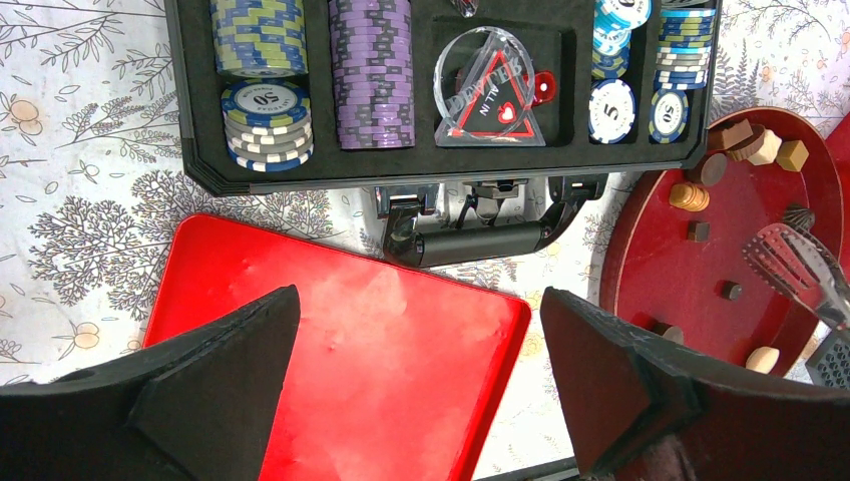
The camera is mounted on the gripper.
What's the camera's distance to the round red plate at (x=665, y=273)?
A: 38.7 cm
B: 61.6 cm
Answer:
A: 38.7 cm
Left or right: which way must the jaws travel to line up with the round red plate?
A: left
B: right
Answer:
B: right
